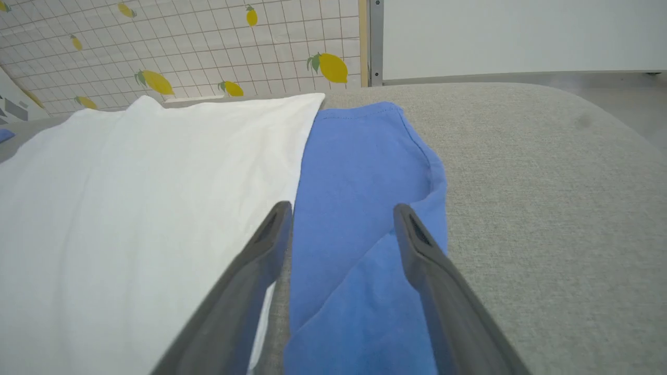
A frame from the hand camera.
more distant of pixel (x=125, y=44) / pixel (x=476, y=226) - Pixel (x=125, y=44)
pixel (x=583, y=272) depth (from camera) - 12.9 cm
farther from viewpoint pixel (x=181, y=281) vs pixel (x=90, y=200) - Pixel (x=90, y=200)
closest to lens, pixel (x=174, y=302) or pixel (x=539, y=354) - Pixel (x=539, y=354)
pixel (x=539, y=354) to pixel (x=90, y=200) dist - 31.2 cm
